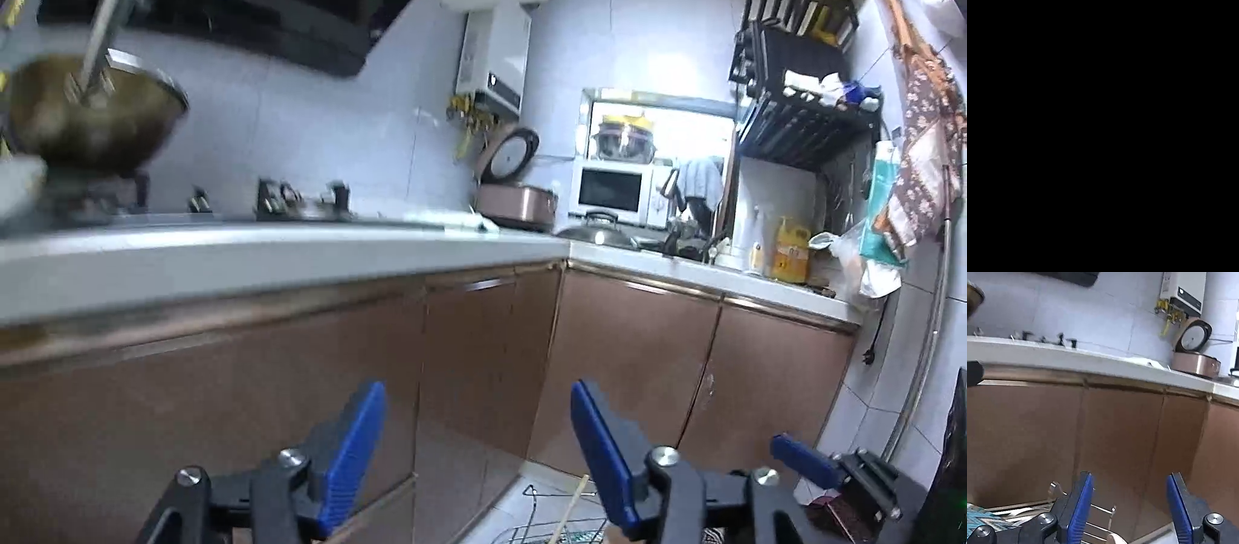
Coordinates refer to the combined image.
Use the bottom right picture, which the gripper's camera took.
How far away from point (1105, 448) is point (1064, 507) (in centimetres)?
50.3

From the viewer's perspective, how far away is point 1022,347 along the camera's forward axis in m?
0.392

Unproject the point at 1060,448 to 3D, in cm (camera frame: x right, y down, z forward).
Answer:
(-10.3, 9.6, 50.5)

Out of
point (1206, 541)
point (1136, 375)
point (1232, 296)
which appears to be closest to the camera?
point (1206, 541)

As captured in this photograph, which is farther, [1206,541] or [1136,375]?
[1136,375]

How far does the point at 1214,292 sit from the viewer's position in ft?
4.349

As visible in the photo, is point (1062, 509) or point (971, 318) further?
point (971, 318)

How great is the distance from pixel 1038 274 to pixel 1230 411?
1056mm

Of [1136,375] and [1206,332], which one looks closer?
[1136,375]

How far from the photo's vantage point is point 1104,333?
113.9cm

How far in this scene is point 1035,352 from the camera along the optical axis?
41.0 centimetres

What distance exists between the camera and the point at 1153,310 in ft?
4.201

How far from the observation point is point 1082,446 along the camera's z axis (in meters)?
0.540

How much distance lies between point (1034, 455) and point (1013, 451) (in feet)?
0.175

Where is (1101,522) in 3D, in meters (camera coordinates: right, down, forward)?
(-0.012, 0.378, 0.643)

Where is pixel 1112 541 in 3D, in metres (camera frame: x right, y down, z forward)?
(0.006, 0.132, 0.185)

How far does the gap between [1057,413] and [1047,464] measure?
0.126 meters

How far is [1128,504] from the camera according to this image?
0.708m

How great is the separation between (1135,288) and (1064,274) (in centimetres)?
48.7

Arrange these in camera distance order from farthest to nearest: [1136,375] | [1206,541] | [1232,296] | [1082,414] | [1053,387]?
1. [1232,296]
2. [1136,375]
3. [1082,414]
4. [1053,387]
5. [1206,541]

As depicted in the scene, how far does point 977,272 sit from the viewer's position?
69.6 cm

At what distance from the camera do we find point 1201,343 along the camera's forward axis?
1.374 m

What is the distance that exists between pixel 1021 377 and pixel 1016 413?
7.4 centimetres
